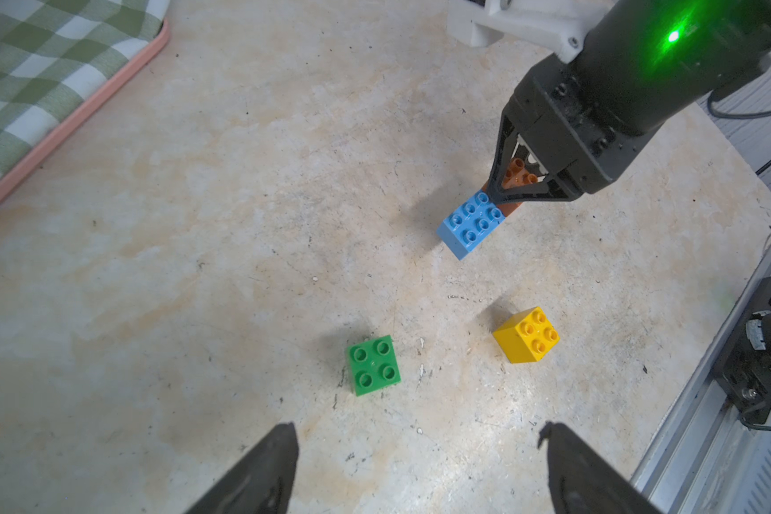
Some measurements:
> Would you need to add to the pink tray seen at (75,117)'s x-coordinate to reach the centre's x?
yes
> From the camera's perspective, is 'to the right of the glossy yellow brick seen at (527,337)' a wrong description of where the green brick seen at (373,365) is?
yes
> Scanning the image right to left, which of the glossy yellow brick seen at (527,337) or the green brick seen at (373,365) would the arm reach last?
the green brick
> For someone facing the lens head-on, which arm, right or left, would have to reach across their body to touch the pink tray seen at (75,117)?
left
